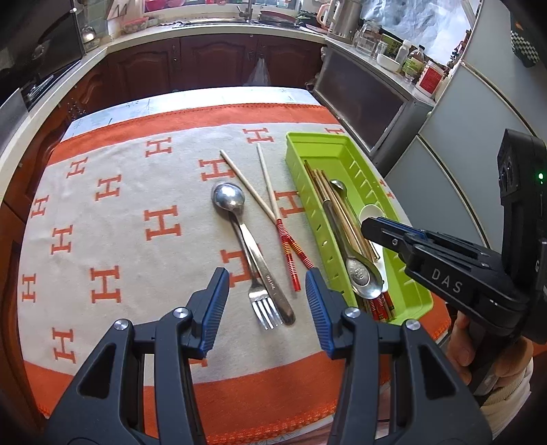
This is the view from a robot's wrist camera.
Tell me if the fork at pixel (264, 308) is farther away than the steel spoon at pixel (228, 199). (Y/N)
N

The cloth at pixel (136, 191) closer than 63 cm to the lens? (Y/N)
Y

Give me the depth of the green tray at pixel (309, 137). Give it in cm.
31.1

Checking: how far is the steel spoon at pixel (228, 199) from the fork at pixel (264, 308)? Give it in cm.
13.5

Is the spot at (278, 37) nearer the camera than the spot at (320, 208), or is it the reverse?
spot at (320, 208)

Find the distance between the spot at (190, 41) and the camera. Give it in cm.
64.8

